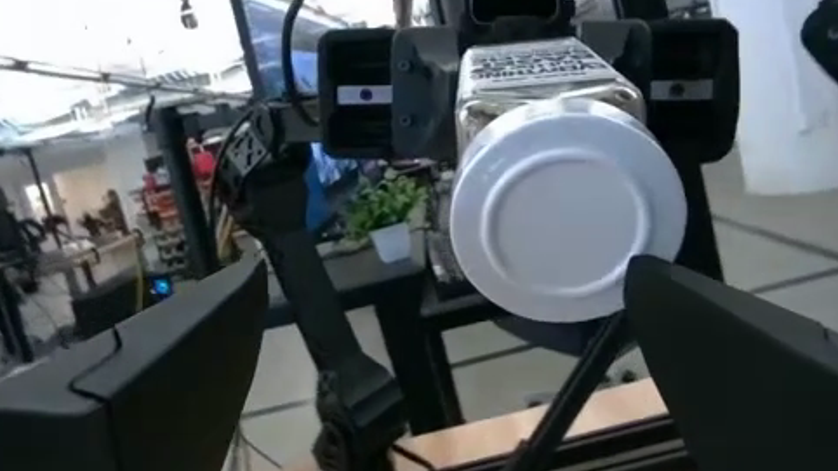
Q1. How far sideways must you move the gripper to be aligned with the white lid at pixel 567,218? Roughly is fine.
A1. right 2 centimeters

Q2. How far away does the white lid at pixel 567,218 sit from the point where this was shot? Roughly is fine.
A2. 10 centimeters

